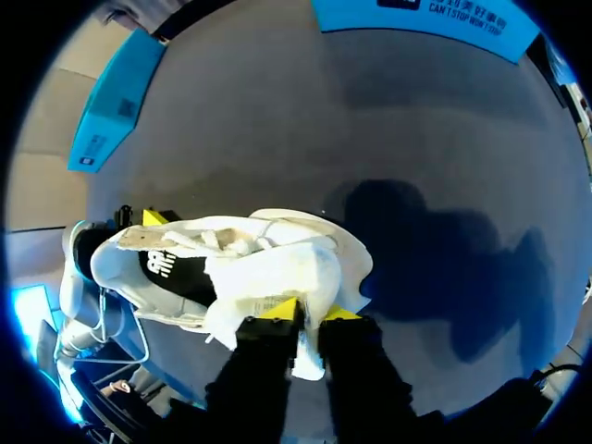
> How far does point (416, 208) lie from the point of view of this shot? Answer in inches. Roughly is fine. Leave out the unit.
6
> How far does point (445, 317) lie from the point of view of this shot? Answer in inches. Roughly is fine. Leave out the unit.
6
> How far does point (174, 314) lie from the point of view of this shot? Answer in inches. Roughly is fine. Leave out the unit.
6
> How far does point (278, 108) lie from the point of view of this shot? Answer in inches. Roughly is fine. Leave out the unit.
7
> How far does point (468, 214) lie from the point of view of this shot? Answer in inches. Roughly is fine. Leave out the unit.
6
